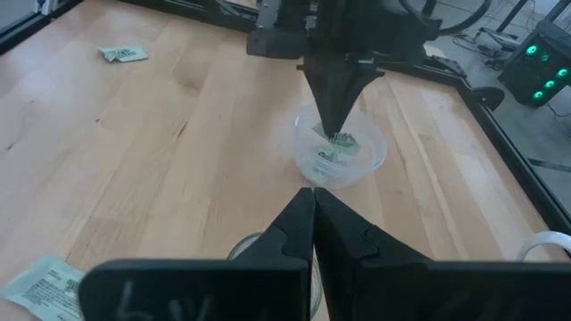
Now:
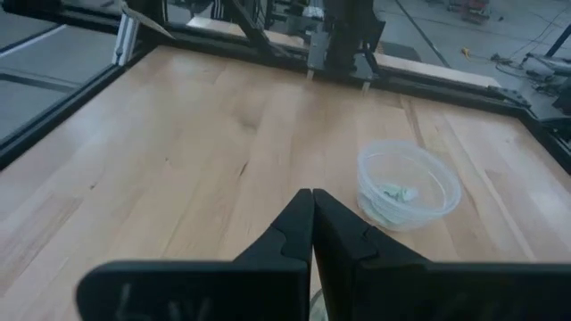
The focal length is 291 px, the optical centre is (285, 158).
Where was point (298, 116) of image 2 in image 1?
[243, 78]
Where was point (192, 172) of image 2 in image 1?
[126, 133]
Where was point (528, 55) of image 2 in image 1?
[481, 30]
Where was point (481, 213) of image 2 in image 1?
[409, 173]
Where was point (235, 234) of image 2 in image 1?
[169, 193]
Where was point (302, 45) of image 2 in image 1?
[253, 5]
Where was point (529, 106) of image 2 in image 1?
[465, 76]
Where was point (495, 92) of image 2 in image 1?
[438, 61]
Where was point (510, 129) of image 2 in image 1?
[446, 97]
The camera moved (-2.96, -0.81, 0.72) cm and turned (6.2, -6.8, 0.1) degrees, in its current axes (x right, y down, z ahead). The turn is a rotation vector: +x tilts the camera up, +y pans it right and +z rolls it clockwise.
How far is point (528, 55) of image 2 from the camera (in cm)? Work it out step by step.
Same point in image 1: (481, 30)
Lens distortion: small
Corrected for the turn = (481, 30) rotated by (-6.2, 6.8, -0.1) degrees = (525, 56)
Shift in x = 525 − 528 = -3 px, too small to triangulate
Estimated depth ≈ 344.9 cm
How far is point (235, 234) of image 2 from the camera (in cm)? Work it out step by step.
Same point in image 1: (169, 193)
Lens distortion: small
Corrected for the turn = (169, 193) rotated by (-6.2, 6.8, -0.1) degrees = (206, 224)
Shift in x = 206 − 235 = -29 px
Pixels from centre = 206 − 285 = -79 px
Depth = (focal length × move right − pixels from centre × move ahead) ÷ shift = (291 × (-2.96) − (-79) × 0.72) ÷ (-29) = (-861.36 − (-56.88)) ÷ (-29) = -804.48 ÷ (-29) = 27.7 cm
